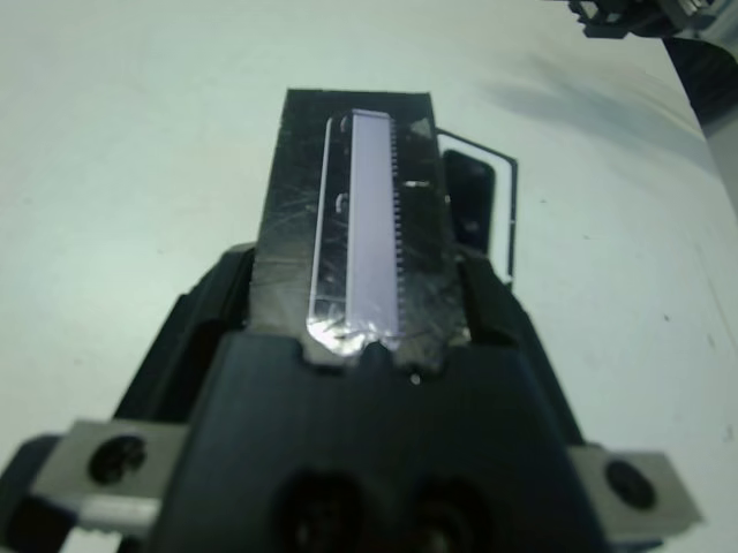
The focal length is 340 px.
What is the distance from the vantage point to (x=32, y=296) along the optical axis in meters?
0.119

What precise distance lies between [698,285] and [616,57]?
31.6 centimetres

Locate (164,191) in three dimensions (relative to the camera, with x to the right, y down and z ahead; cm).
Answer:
(-8.4, -3.9, 15.3)

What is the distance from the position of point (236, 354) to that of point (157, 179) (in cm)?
13.5

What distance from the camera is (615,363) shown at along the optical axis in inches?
6.89

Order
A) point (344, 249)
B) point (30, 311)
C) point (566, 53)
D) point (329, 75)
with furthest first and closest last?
1. point (566, 53)
2. point (329, 75)
3. point (30, 311)
4. point (344, 249)

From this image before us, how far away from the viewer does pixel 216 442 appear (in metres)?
0.044

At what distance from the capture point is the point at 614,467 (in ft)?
0.165

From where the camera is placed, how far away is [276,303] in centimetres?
8.1

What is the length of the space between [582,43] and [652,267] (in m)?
0.311

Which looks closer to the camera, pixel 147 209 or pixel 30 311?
pixel 30 311

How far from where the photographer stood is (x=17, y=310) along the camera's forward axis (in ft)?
0.379

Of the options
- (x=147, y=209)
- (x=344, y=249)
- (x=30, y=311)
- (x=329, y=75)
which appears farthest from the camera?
(x=329, y=75)

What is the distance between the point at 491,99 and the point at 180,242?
250mm

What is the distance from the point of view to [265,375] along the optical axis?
0.053 metres

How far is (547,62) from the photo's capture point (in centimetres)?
32.3

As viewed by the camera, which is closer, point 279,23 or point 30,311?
point 30,311

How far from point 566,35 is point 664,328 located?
14.00 inches

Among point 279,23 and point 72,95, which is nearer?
point 72,95

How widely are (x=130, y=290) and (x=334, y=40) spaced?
0.736ft

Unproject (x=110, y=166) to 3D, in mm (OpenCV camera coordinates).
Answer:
(-109, -50, 152)

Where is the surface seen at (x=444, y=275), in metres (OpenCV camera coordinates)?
(0.023, -0.001, 0.085)

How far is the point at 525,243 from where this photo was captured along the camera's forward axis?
198 millimetres
